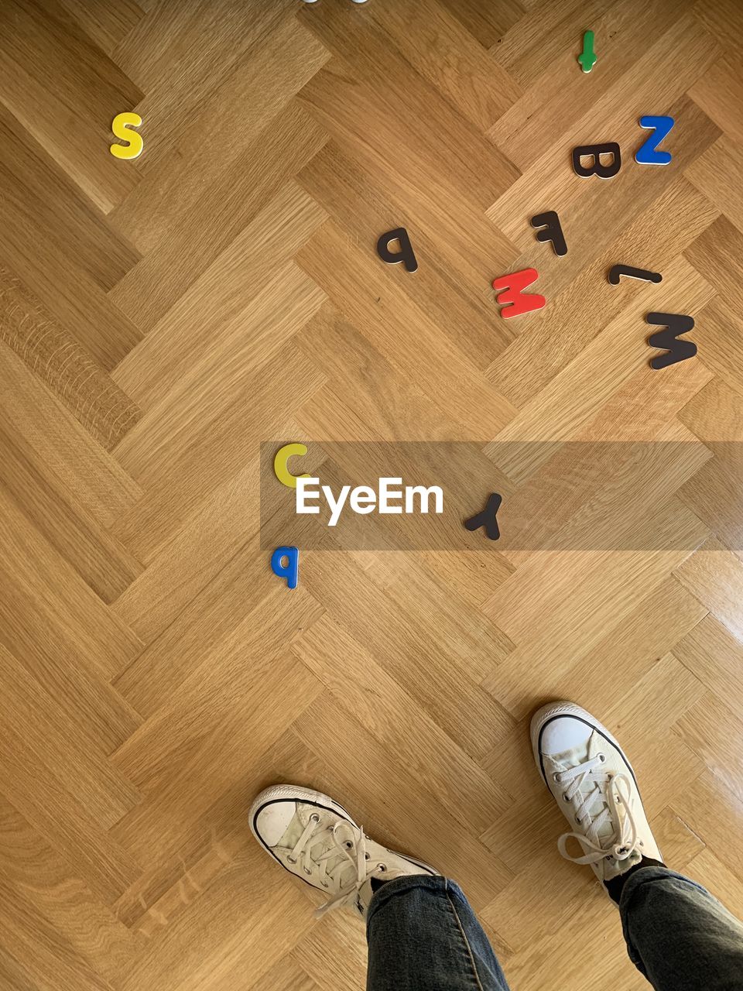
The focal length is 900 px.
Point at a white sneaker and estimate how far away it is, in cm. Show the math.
Location: (593, 789)
Edges: (551, 704), (628, 868)
Size in the image = √((628 - 551)² + (868 - 704)²) = 181 px
Actual size ≈ 20.3 cm
Depth = focal length · actual size / size in the image = 900 · 20.3 / 181 = 100.9 cm
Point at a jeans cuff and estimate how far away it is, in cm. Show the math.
Location: (632, 891)
Edges: (624, 941), (665, 867)
Size in the image = √((665 - 624)² + (941 - 867)²) = 85 px
Actual size ≈ 8.6 cm
Depth = focal length · actual size / size in the image = 900 · 8.6 / 85 = 91.1 cm
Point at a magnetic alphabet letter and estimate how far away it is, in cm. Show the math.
Location: (671, 338)
Edges: (671, 313), (671, 364)
Size in the image = 364 - 313 = 51 px
Actual size ≈ 5.8 cm
Depth = focal length · actual size / size in the image = 900 · 5.8 / 51 = 102.4 cm
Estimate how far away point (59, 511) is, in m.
1.05
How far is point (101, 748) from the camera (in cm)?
103.8
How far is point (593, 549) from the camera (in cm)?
103.5
